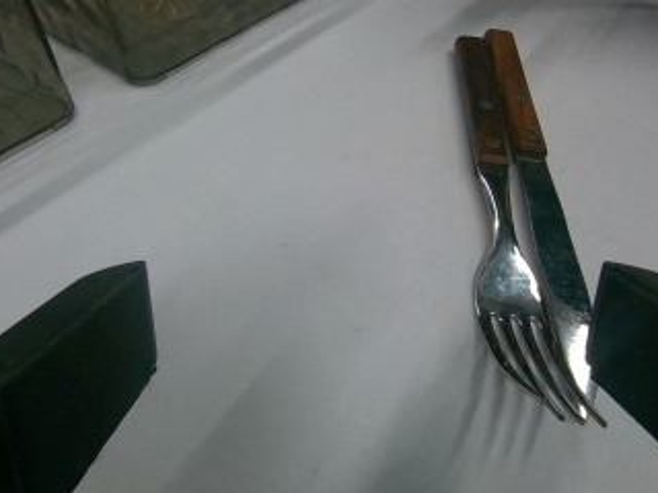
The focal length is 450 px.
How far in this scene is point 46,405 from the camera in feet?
0.198

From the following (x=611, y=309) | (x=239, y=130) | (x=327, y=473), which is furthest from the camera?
(x=239, y=130)

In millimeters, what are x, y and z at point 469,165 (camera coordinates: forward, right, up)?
(191, 60, 35)

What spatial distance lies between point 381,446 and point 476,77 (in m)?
0.175

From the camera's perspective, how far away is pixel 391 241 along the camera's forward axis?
162 millimetres

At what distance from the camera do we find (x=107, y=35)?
189 millimetres

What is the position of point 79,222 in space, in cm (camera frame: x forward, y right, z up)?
(15.6, -8.7, 0.8)

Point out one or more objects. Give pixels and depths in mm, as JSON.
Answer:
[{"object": "fork tines", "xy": [523, 356], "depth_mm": 134}]

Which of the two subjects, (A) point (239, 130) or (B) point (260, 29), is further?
(B) point (260, 29)

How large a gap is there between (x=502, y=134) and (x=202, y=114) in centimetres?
13.0

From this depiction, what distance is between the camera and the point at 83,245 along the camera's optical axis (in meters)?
0.150

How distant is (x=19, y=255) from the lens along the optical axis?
146mm

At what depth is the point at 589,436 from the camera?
4.96 inches

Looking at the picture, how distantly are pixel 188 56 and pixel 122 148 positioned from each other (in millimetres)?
63

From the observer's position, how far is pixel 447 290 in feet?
0.497

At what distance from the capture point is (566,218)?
176 mm

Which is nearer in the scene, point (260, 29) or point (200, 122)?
point (200, 122)

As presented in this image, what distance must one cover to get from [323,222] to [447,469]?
0.292ft
